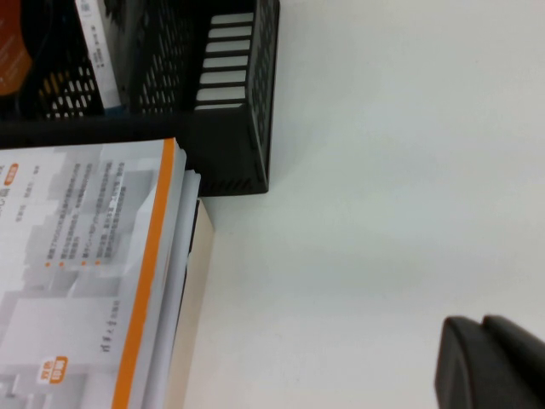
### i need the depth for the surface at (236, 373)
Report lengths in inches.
12.9 inches

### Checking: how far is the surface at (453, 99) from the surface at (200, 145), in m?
0.232 meters

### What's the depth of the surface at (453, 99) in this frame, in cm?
44.8 centimeters

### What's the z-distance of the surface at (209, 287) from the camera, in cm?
36.5 centimeters

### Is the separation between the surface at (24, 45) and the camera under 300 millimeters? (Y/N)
N

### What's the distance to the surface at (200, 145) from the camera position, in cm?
36.2 centimeters

